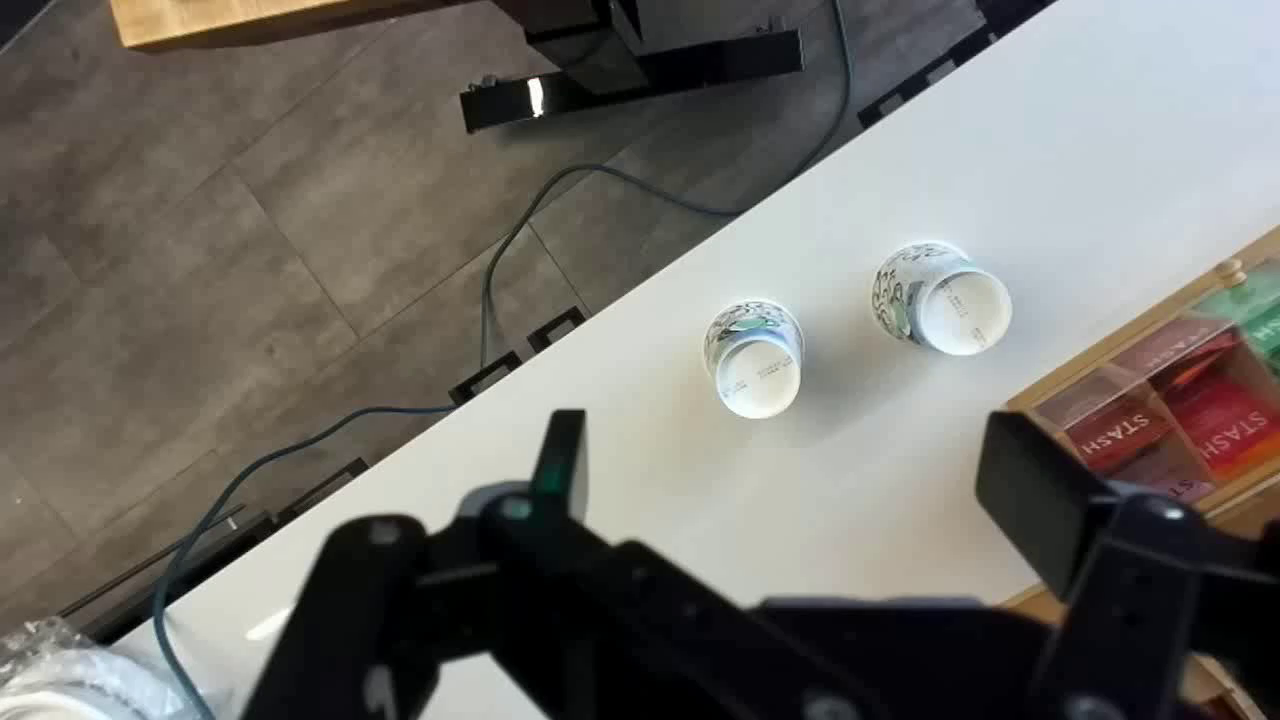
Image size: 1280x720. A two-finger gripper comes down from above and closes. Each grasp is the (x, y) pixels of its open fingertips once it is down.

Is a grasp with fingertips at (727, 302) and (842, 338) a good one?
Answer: No

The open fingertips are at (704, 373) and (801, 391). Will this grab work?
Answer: Yes

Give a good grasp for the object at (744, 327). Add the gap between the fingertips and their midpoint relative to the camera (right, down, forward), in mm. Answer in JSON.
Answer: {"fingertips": [[701, 366], [808, 352]], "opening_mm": 81, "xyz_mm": [83, -2, 554]}

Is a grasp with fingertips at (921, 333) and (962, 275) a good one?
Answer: No

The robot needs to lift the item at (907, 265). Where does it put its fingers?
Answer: [[912, 356], [971, 251]]

